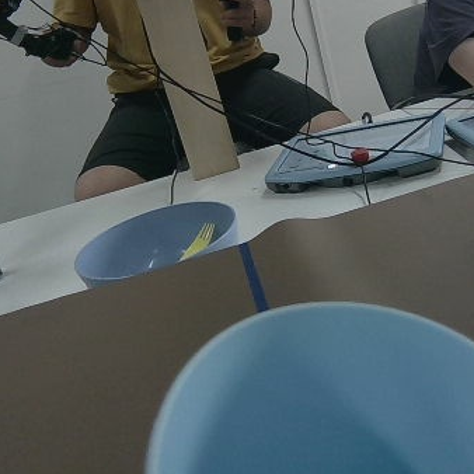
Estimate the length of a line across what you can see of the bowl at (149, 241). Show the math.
Real size ≈ 19.6 cm
Opposite edges: (75, 262), (235, 216)
Size in the image = √((235 − 75)² + (262 − 216)²) = 166 px
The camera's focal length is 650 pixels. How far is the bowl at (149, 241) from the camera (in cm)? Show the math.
Distance = focal length × real size / size in the image = 650 × 19.6 / 166 = 76.7 cm
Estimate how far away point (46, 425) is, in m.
0.470
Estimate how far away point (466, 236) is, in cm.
58.1
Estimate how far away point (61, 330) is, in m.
0.599
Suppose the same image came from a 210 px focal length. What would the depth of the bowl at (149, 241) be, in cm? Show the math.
Distance = focal length × real size / size in the image = 210 × 19.6 / 166 = 24.8 cm
